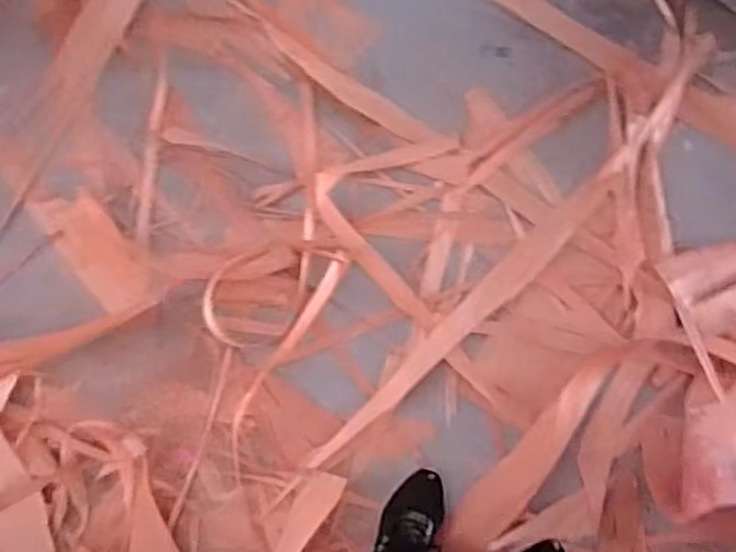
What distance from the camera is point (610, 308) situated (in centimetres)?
114.9

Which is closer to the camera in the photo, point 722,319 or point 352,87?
point 722,319

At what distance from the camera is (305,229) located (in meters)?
1.220

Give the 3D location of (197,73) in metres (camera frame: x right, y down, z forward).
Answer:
(-0.305, -0.373, 1.289)

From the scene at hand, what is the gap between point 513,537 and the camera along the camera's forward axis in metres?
1.109

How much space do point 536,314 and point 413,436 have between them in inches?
12.13

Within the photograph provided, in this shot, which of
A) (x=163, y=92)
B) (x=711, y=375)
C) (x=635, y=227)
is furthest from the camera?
(x=163, y=92)

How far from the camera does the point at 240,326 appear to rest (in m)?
1.204

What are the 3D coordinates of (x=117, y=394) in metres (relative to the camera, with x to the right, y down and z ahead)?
(-0.429, 0.208, 1.230)

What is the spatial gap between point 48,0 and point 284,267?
665mm

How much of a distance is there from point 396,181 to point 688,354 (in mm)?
611

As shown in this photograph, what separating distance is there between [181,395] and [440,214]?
55.3cm

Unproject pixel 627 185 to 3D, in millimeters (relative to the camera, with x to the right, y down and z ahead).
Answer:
(481, -167, 1187)

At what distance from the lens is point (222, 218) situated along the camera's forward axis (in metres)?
1.249

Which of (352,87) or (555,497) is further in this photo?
(352,87)

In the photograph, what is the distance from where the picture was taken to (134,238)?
1261 millimetres

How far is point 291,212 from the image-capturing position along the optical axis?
4.047ft

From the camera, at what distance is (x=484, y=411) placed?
1.169 meters

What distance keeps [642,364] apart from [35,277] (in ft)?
3.598

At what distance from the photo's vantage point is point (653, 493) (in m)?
1.139

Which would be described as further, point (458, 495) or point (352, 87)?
point (352, 87)

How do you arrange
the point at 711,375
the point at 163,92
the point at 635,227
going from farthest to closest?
the point at 163,92, the point at 635,227, the point at 711,375

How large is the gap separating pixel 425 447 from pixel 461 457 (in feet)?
0.216
